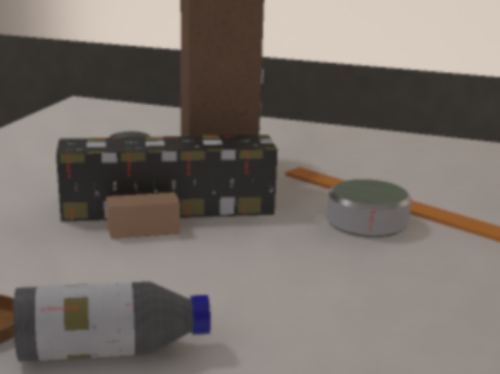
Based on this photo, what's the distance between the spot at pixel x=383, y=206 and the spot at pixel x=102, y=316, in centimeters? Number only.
34.6
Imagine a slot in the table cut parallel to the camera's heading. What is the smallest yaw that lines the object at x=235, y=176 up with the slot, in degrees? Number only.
80
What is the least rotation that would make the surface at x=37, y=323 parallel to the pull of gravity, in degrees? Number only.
29
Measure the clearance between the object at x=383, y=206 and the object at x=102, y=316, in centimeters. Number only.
24.5
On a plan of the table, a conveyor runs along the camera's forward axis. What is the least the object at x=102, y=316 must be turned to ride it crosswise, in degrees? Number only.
10
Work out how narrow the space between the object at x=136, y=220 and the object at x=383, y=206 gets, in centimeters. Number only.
15.6
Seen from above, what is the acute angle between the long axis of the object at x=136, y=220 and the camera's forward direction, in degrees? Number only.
75
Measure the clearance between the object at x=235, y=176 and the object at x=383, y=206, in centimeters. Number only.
5.5
